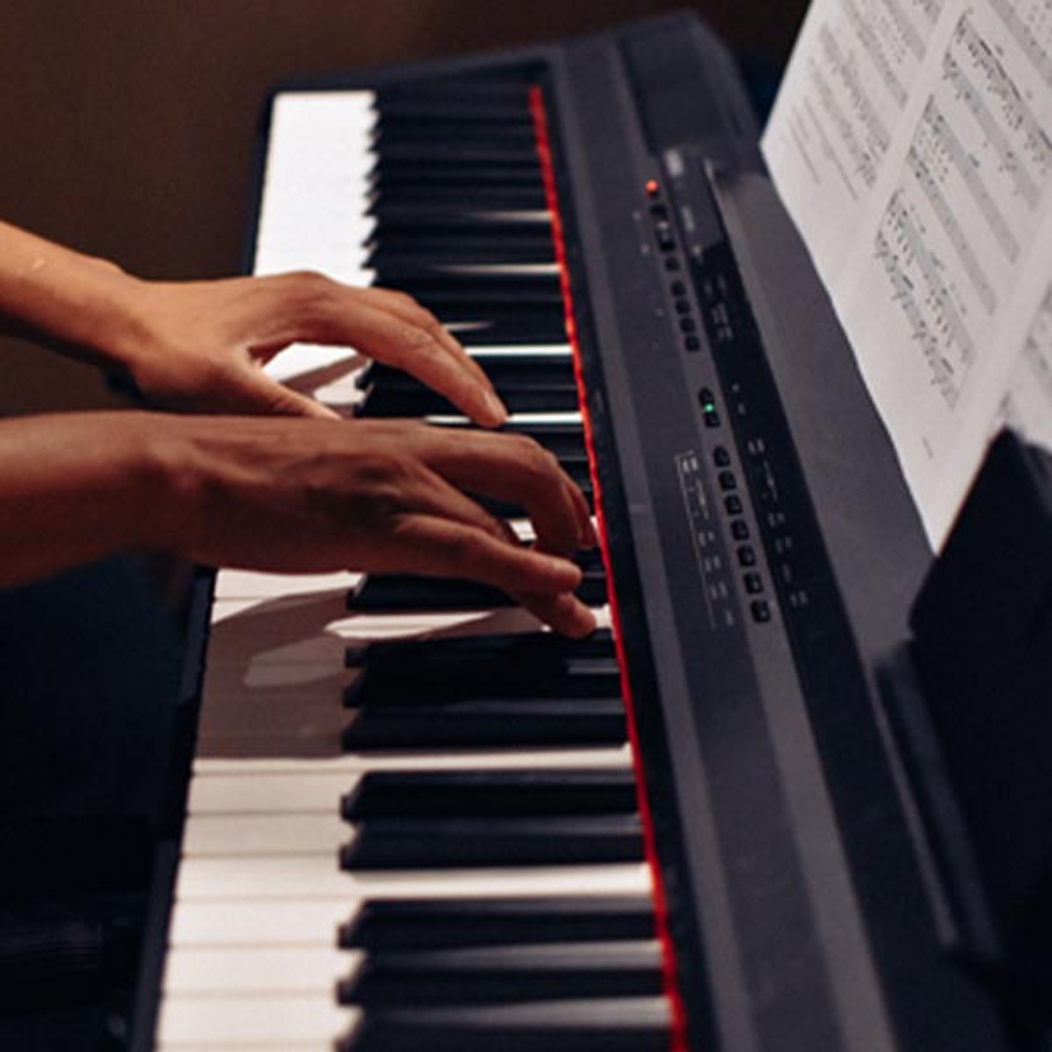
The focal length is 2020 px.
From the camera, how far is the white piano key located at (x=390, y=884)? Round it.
61 cm
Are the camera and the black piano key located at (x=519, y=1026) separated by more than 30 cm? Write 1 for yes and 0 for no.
1
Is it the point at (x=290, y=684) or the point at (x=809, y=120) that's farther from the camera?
The point at (x=809, y=120)
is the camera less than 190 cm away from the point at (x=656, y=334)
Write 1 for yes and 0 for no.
1
